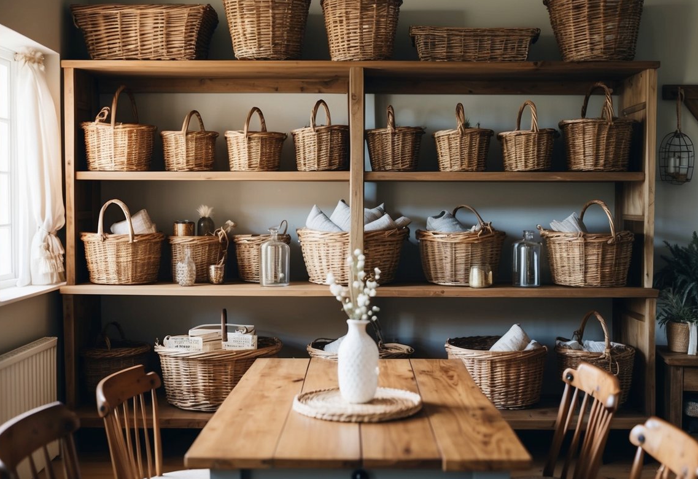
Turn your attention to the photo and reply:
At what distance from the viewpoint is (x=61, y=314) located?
3660 millimetres

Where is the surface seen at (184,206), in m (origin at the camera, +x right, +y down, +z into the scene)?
(-0.92, -0.19, 3.94)

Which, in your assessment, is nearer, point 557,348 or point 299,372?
point 299,372

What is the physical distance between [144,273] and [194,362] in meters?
0.53

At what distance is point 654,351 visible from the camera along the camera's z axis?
136 inches

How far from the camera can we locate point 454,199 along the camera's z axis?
3.90m

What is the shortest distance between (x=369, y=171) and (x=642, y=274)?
150 cm

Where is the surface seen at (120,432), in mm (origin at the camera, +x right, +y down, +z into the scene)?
(-704, 595, 2169)

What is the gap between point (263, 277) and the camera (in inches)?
141

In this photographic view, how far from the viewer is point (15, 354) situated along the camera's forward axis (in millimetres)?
3000

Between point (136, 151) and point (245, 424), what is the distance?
205cm

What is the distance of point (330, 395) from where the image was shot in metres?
2.17

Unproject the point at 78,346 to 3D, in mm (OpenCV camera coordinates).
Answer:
(-1383, 547, 3593)

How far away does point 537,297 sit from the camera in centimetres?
367

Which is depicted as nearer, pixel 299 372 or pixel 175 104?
pixel 299 372

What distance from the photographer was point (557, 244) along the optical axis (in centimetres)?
349

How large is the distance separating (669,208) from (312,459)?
2988mm

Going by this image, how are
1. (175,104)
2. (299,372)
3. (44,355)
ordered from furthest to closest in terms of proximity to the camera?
(175,104), (44,355), (299,372)

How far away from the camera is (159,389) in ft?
12.5

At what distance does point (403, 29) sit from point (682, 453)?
2.83m

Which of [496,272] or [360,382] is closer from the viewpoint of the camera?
[360,382]

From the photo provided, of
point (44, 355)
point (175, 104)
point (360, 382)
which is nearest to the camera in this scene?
point (360, 382)

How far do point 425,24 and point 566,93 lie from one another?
2.84ft
